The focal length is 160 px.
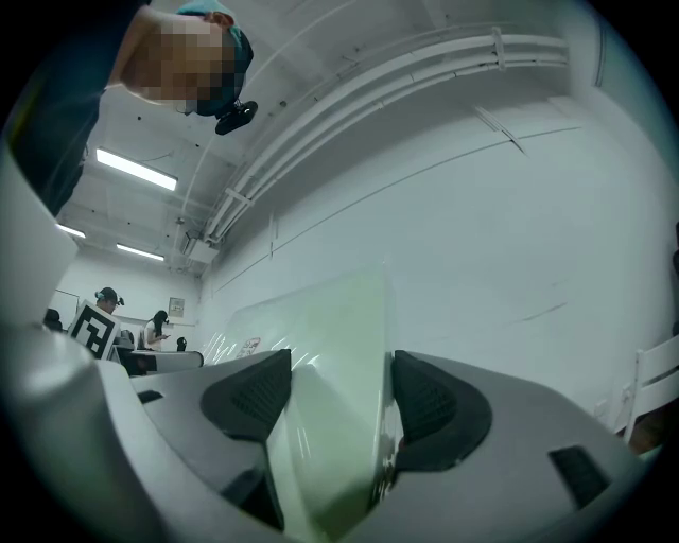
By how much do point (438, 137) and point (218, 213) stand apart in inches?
103.26

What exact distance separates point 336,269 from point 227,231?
3232 millimetres

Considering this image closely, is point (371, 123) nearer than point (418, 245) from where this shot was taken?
No

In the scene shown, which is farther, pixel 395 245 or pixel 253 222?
pixel 253 222

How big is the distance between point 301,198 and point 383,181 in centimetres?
99.3

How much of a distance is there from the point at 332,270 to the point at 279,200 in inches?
59.32

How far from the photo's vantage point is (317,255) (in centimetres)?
137.8

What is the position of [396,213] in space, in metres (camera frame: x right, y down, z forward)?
(0.376, -0.398, 1.034)

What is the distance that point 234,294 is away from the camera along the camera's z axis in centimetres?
226.8

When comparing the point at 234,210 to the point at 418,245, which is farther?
the point at 234,210

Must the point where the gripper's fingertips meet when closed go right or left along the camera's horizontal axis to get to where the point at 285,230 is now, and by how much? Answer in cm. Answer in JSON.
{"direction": "left", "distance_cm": 63.6}

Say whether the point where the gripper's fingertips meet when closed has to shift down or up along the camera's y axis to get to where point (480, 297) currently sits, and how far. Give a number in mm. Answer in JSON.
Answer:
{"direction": "down", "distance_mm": 79}

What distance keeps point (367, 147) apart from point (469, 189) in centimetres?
105.3

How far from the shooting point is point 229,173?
2.079m

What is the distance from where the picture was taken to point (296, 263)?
1523 mm

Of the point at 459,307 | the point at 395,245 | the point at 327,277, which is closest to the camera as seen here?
the point at 459,307

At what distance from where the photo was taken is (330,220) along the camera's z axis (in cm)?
138.3

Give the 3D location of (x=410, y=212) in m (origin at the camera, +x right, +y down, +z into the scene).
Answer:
(0.454, -0.391, 0.979)

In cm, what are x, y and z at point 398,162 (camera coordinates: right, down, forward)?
(45.9, -87.9, 111.0)

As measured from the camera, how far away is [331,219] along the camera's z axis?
1377mm

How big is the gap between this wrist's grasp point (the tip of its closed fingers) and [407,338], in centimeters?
88.1

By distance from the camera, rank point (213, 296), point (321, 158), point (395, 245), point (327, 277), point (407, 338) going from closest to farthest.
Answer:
point (407, 338) < point (395, 245) < point (327, 277) < point (321, 158) < point (213, 296)

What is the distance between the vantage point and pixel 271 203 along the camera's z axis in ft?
7.255

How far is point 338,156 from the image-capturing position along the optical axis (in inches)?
61.29

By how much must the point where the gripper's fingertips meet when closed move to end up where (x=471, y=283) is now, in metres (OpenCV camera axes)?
(0.685, 0.010, 0.595)

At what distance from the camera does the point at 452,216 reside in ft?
2.675

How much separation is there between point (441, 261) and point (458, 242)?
5.82 inches
